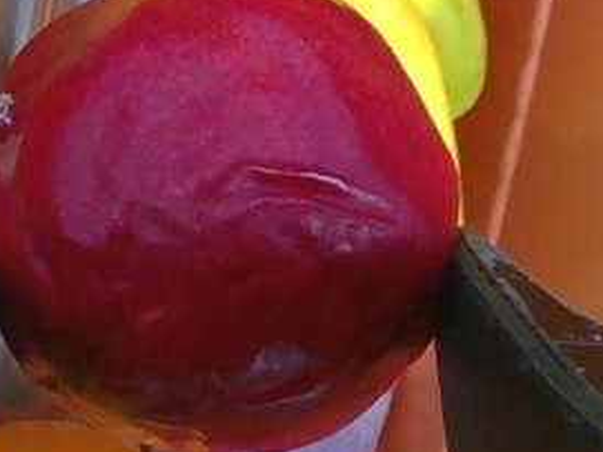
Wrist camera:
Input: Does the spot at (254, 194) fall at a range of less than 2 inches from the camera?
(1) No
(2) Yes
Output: 1
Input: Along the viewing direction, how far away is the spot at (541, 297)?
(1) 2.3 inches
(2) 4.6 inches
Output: 2
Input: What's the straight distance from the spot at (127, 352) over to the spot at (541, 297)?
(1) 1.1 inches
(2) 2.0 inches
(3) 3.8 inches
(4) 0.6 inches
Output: 2
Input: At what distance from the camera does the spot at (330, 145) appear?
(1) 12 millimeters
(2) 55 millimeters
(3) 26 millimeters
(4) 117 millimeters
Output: 4
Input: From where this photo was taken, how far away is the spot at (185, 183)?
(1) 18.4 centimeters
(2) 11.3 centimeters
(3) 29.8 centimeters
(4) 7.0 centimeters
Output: 2
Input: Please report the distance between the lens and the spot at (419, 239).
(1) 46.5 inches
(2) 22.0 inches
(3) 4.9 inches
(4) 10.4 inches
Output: 3
